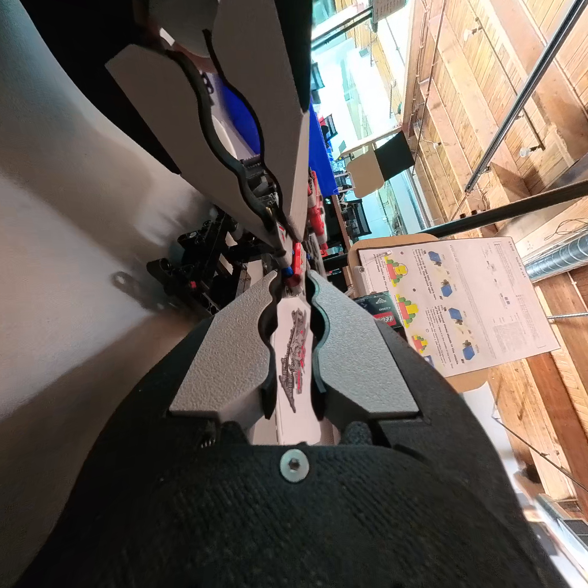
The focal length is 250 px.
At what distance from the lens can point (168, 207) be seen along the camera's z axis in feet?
0.53

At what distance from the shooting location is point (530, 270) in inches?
117.31

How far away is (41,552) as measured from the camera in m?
0.04

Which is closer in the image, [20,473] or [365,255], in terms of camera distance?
[20,473]

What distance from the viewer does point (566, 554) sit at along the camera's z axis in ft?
13.92

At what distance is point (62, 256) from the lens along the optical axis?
3.81 inches

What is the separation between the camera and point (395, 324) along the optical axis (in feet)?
1.19

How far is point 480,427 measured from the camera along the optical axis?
0.06 m

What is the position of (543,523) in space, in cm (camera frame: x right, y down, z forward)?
(470.5, 432.9, 465.3)

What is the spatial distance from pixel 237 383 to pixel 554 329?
5067 millimetres

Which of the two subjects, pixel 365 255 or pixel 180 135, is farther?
pixel 365 255

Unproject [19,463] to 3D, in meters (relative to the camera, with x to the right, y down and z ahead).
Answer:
(-0.080, 0.049, 0.072)

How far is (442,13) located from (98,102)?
6411mm

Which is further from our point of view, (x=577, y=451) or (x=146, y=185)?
(x=577, y=451)

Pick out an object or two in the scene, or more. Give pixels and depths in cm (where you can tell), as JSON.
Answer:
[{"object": "assembly", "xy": [261, 187], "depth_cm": 18.9}, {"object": "lego box", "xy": [382, 315]}]

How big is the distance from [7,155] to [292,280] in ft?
0.40

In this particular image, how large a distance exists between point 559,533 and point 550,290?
382.3 centimetres

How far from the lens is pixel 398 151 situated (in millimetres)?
1809
